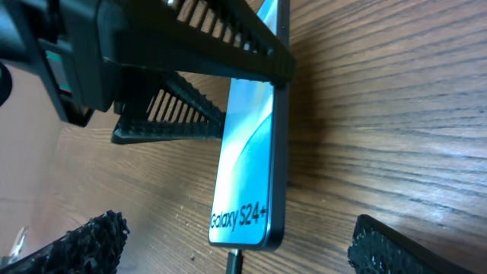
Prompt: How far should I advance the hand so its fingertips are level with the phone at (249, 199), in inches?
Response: Estimated 0.6 inches.

